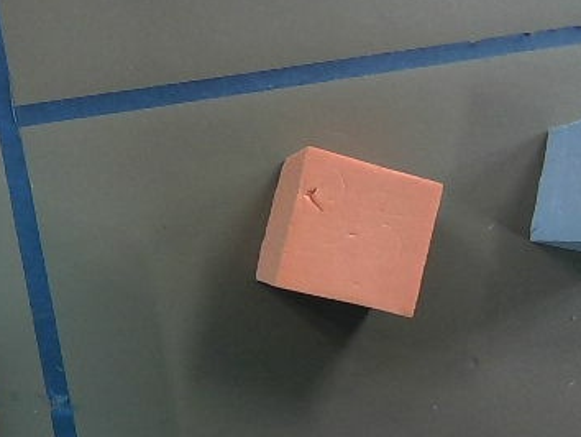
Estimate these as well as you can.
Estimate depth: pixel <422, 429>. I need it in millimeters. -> roughly 389 millimeters
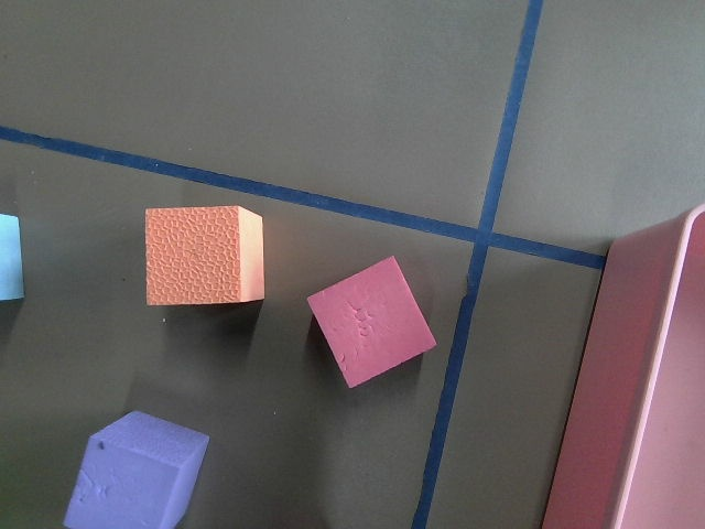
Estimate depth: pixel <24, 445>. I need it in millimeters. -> roughly 379 millimeters
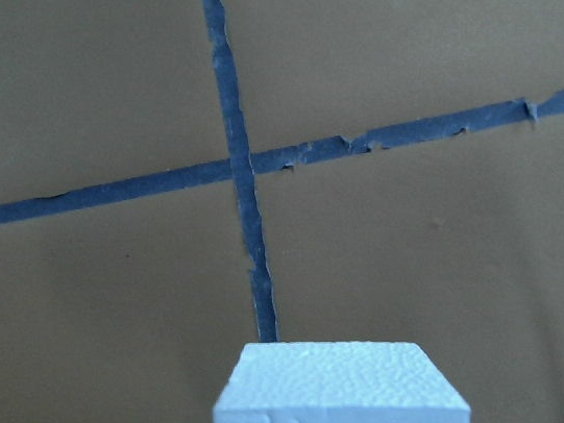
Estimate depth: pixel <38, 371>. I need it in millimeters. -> roughly 233 millimeters
